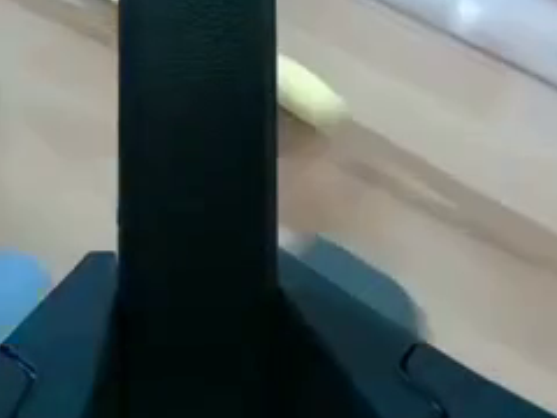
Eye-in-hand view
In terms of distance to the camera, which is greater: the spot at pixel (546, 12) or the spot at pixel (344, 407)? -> spot at pixel (546, 12)
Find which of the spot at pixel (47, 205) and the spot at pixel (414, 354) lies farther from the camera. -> spot at pixel (47, 205)
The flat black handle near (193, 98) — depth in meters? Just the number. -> 0.092
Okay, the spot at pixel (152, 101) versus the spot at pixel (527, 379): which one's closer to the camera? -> spot at pixel (152, 101)
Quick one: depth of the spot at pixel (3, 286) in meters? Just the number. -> 0.280
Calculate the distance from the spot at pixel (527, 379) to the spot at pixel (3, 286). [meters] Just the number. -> 0.199
